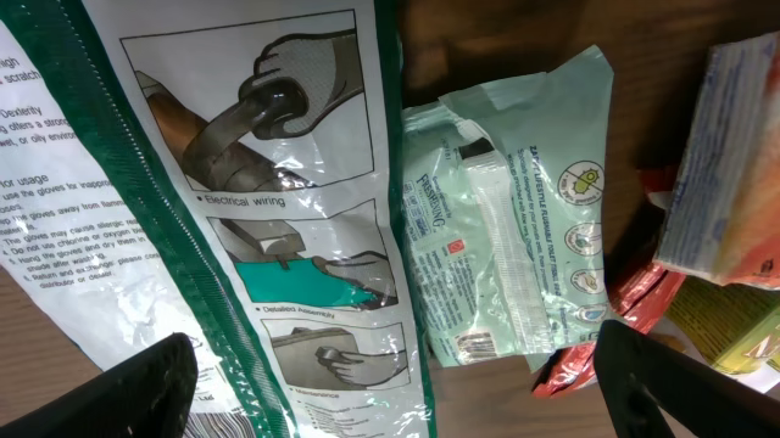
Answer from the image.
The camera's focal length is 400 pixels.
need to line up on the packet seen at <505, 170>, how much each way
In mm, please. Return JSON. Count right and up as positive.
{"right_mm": 34, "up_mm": 37}
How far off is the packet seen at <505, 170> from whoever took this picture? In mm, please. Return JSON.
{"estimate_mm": 112}
